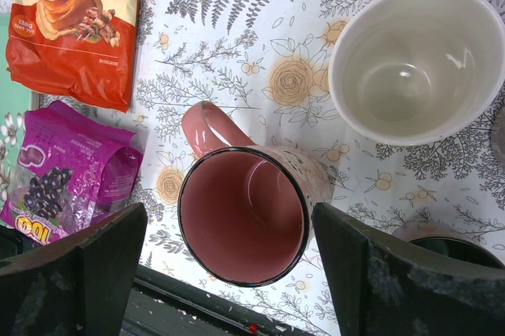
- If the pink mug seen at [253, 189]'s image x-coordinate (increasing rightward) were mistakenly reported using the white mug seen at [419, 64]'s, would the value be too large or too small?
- Too large.
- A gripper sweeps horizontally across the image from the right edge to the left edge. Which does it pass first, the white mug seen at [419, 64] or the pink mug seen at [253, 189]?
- The white mug.
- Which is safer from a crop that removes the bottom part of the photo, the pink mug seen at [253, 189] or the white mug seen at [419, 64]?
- The white mug.
